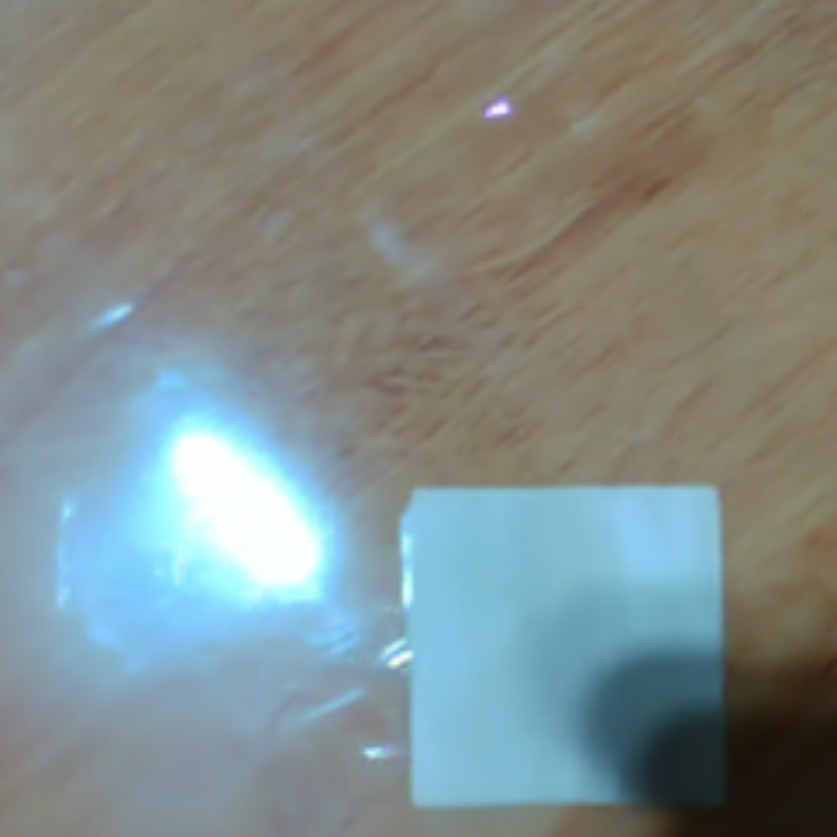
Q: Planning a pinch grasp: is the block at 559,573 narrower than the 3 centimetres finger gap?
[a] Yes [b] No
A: b
